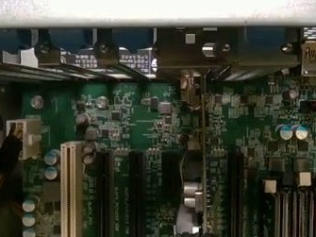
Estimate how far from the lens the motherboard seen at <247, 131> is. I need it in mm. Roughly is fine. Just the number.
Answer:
233
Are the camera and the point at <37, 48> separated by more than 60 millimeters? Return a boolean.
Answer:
true
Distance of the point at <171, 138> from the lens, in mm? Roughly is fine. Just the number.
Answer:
237
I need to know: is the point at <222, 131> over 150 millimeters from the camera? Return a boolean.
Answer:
true
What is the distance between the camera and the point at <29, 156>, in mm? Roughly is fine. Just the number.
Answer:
227
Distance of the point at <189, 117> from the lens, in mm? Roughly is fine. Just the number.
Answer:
235
